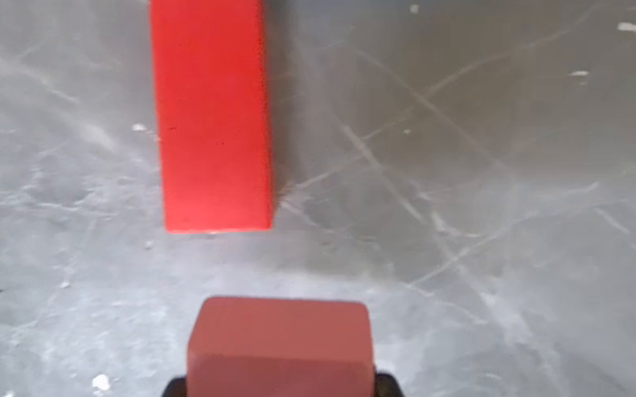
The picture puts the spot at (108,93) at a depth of 15.6 cm.
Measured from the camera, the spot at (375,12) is 15.1 cm away.
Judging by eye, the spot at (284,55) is 15.4 cm from the camera.
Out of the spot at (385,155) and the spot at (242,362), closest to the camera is the spot at (242,362).
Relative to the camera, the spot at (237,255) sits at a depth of 16.9 cm.
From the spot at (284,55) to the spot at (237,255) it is 5.8 cm.
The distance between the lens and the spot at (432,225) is 16.6 cm.
